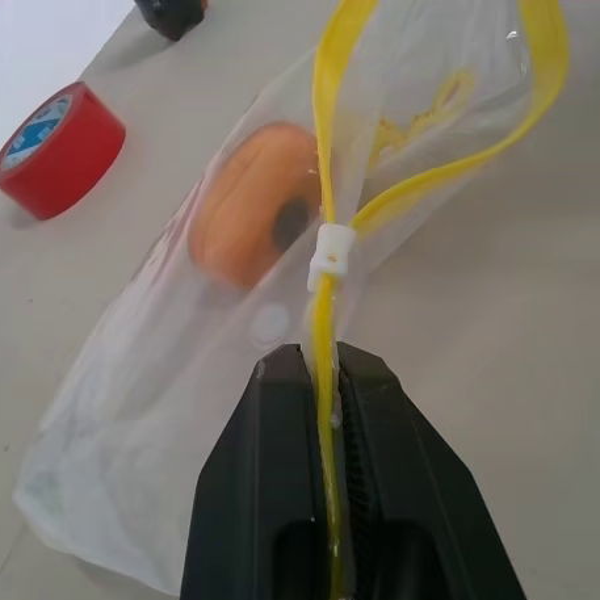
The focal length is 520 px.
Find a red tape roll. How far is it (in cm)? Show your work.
Position in the image: (70, 141)
Opposite edges: (14, 198), (105, 107)
Apparent span = √((105 - 14)² + (198 - 107)²) = 129 px
True span ≈ 9.9 cm
Distance = focal length × true span / apparent span = 520 × 9.9 / 129 = 39.9 cm
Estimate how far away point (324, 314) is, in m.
0.09
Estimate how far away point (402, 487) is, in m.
0.06
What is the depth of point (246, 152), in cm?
19.6
